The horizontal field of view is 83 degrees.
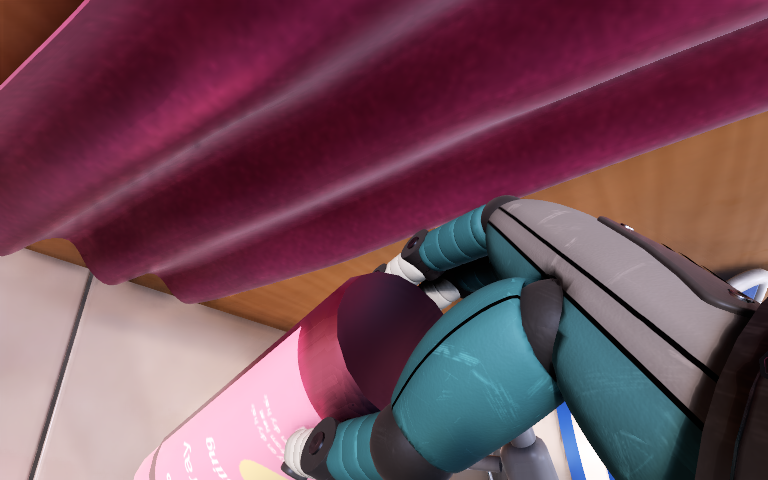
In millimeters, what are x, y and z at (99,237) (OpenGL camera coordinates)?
(-168, 1, -258)

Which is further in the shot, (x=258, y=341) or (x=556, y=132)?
(x=258, y=341)

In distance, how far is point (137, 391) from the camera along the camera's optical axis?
0.33m

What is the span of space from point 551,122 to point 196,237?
0.617 feet

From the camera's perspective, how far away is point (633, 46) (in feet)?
0.46

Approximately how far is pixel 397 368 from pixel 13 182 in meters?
0.18

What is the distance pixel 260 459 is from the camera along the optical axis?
0.475 feet

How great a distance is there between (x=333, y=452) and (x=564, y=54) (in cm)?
14.0

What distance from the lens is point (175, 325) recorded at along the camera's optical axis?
0.38 metres

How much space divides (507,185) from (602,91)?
2.21 inches

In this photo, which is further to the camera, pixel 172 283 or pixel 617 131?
pixel 172 283

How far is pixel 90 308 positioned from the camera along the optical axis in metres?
0.32

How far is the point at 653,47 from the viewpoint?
0.14 m

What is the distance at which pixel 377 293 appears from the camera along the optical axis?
13.5 centimetres

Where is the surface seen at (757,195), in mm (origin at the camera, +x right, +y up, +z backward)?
(243, 29, -284)

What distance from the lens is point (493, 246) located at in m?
0.10

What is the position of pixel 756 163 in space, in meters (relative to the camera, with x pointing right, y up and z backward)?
(0.216, 0.044, -0.253)

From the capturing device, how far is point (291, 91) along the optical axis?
0.15m

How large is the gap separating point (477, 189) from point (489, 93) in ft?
0.22

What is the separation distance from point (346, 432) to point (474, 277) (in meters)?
0.07

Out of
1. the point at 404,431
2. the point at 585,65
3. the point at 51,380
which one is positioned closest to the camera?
the point at 404,431

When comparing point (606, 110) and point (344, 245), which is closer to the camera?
point (606, 110)

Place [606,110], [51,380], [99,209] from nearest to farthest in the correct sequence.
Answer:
[606,110]
[99,209]
[51,380]
